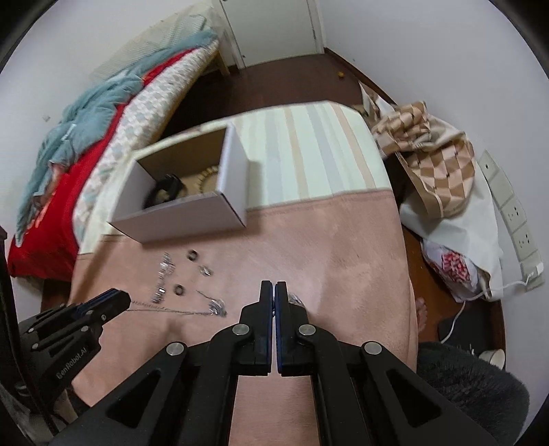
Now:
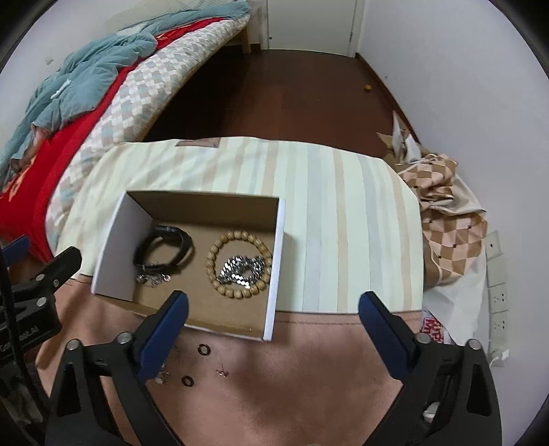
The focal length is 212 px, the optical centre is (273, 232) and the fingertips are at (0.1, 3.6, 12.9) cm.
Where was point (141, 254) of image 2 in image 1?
[149, 203]
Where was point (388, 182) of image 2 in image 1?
[330, 110]
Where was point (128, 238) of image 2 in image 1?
[139, 192]
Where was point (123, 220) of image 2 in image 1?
[134, 177]
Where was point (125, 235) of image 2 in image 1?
[136, 188]
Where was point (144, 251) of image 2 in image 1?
[151, 201]
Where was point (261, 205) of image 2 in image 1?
[220, 136]
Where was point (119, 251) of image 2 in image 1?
[132, 197]
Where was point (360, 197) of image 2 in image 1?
[308, 124]
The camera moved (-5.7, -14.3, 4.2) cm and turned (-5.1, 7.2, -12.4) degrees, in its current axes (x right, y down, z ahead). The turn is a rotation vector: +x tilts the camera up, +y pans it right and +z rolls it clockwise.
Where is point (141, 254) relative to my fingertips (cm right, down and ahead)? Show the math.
In image 1: (149, 203)
Lens distortion: too large to triangulate
Depth ≈ 22.1 cm
Right of the camera ≈ -16.0 cm
Down from the camera ≈ 2.6 cm
Offset = (right, down, depth) - fingertips = (-16.0, 2.6, 22.1) - (0.1, 3.6, 12.9) = (-16.1, -1.0, 9.2) cm
Between the fingers? no
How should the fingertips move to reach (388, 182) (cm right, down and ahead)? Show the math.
In image 1: (330, 110)
Lens distortion: too large to triangulate
Depth ≈ 26.1 cm
Right of the camera ≈ 16.3 cm
Down from the camera ≈ -7.1 cm
Offset = (right, down, depth) - fingertips = (16.3, -7.1, 26.1) - (0.1, 3.6, 12.9) = (16.2, -10.7, 13.2) cm
Between the fingers? no
